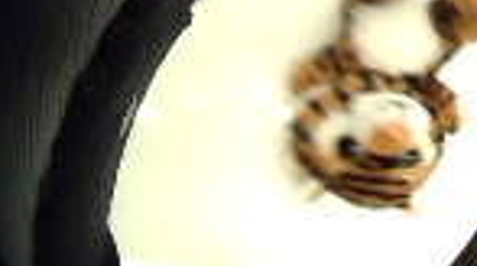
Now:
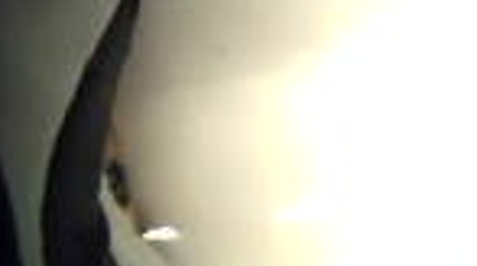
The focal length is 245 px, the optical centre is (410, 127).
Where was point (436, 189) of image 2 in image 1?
[474, 171]
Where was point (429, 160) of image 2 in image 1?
[474, 162]
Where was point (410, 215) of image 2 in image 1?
[468, 178]
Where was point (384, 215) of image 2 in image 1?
[463, 176]
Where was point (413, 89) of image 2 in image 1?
[473, 144]
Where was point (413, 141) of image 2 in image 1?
[472, 156]
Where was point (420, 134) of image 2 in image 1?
[473, 155]
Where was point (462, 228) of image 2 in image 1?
out of view
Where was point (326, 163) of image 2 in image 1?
[456, 159]
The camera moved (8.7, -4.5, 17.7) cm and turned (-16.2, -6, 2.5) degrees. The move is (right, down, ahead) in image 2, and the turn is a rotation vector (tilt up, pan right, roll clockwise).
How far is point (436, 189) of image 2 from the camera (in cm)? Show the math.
Match in image 1: (474, 171)
Lens distortion: small
With the camera's turn undone = (474, 171) rotated by (16.2, 6, -2.5) degrees = (502, 98)
Disparity in y = 98 − 189 = -91 px
Pixels from centre = 98 − 127 = -29 px
Depth = (focal length × move down − pixels from centre × move ahead) ÷ disparity = (245 × (-4.5) − (-29) × 17.7) ÷ (-91) = (-1102.5 − (-513.3)) ÷ (-91) = -589.2 ÷ (-91) = 6.5 cm
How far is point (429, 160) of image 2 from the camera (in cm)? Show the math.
Match in image 1: (474, 162)
Lens distortion: small
With the camera's turn undone = (474, 162) rotated by (16.2, 6, -2.5) degrees = (503, 89)
Disparity in x = 503 − 429 = 74 px
Pixels from centre = 503 − 410 = 93 px
Depth = (focal length × move right − pixels from centre × move ahead) ÷ disparity = (245 × 8.7 − 93 × 17.7) ÷ 74 = (2131.5 − 1646.1) ÷ 74 = 485.4 ÷ 74 = 6.6 cm
